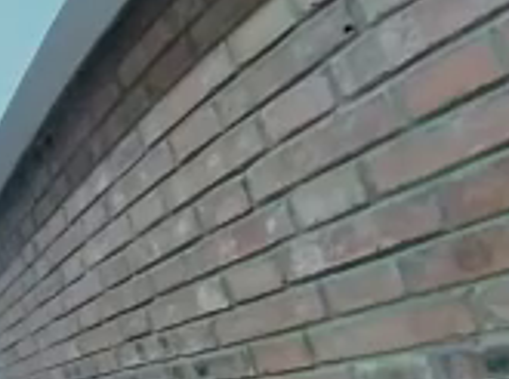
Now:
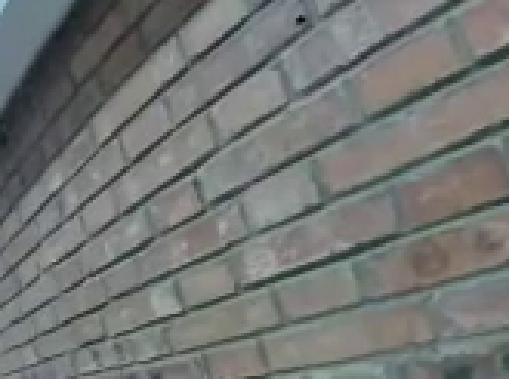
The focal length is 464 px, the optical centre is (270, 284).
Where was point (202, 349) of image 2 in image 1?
[247, 342]
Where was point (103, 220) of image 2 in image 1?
[150, 219]
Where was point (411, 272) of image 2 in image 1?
[455, 267]
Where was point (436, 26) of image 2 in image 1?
[479, 35]
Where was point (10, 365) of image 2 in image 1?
[52, 359]
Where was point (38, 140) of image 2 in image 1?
[85, 142]
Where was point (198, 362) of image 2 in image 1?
[244, 354]
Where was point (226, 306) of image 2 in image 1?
[273, 301]
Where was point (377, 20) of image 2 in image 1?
[422, 28]
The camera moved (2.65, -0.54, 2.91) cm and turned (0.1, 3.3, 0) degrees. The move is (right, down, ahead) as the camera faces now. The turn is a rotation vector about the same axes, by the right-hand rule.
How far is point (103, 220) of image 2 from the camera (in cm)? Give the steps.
In image 1: (150, 219)
Lens distortion: too large to triangulate
Depth ≈ 74.7 cm
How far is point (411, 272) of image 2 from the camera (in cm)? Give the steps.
In image 1: (455, 267)
Lens distortion: too large to triangulate
Depth ≈ 45.0 cm
